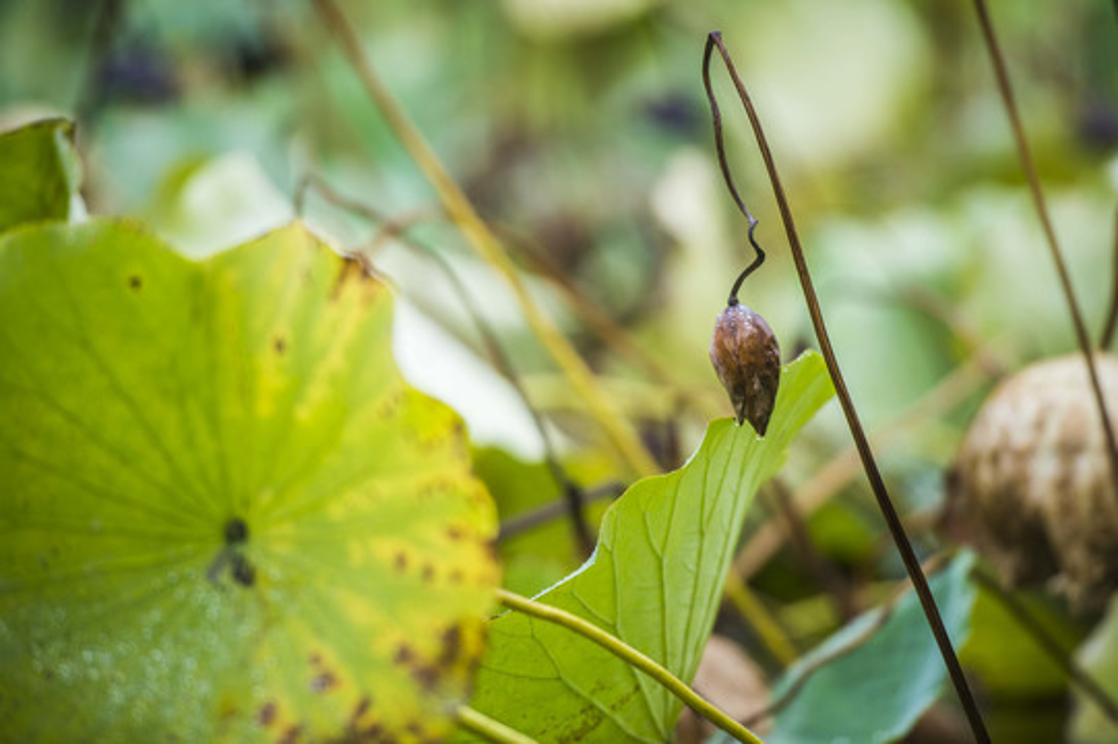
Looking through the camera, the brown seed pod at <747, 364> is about 60.8 centimeters away.
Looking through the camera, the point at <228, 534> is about 60.4 centimeters away.
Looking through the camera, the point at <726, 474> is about 65.1 centimeters away.
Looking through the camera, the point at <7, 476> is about 59.5 centimeters away.
